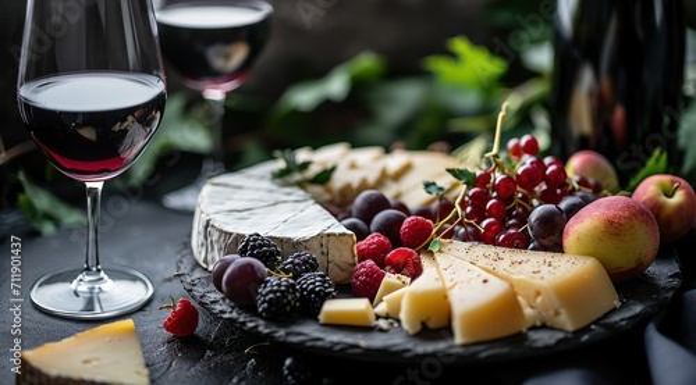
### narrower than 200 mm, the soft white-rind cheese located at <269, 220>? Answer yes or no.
yes

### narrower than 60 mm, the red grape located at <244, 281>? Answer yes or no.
yes

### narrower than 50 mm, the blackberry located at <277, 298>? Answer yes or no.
yes

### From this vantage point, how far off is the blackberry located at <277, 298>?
roughly 783 mm

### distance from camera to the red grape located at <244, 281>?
roughly 798 mm

